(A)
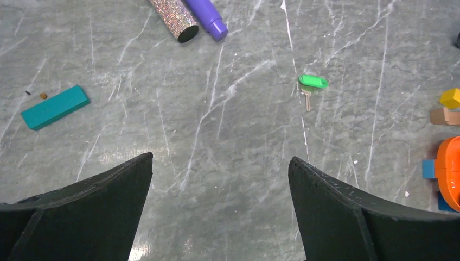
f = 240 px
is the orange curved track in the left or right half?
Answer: Right.
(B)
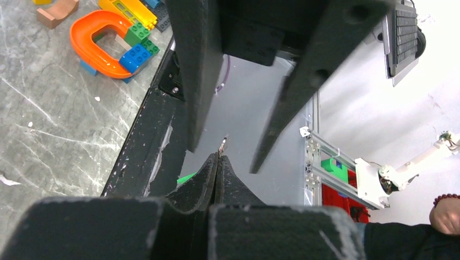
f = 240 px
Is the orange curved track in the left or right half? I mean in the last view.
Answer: Left.
